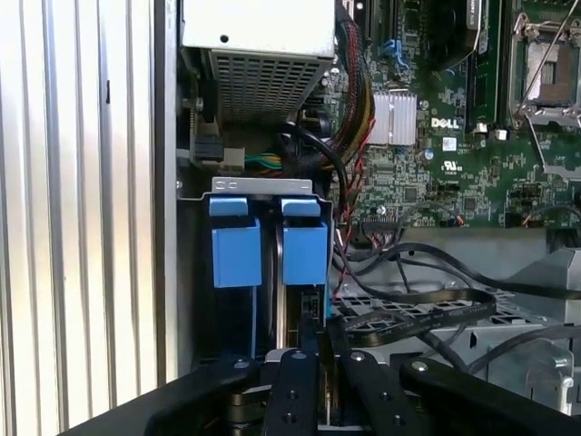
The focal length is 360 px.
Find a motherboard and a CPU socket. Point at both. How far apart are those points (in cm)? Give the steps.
Motherboard: at (493, 156), depth ≈ 32.4 cm
CPU socket: at (554, 99), depth ≈ 32.6 cm
Offset across the image ≈ 7.9 cm
Depth offset = 32.6 - 32.4 = 0.2 cm
Straight-line distance = sqrt(offset across the image^2 + depth offset^2) = sqrt(7.9^2 + 0.2^2) = 7.9 cm
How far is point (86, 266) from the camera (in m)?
0.28
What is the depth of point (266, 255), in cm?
16.8
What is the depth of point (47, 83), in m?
0.27
